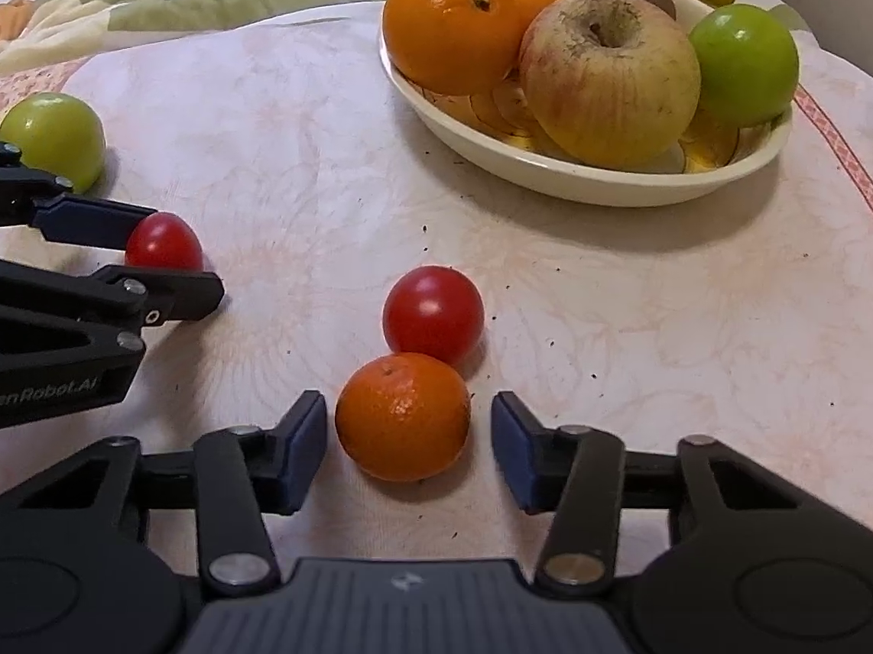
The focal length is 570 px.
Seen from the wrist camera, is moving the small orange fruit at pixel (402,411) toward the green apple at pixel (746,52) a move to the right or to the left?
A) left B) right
B
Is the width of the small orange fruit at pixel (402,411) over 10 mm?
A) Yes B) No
A
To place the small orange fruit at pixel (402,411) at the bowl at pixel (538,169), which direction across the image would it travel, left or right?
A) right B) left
A
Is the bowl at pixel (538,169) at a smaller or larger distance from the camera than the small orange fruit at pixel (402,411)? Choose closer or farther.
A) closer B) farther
B
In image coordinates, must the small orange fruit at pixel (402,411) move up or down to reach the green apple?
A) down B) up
B
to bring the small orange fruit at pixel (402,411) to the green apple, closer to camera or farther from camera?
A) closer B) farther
B
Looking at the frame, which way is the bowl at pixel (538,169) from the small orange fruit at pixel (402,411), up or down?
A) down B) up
B
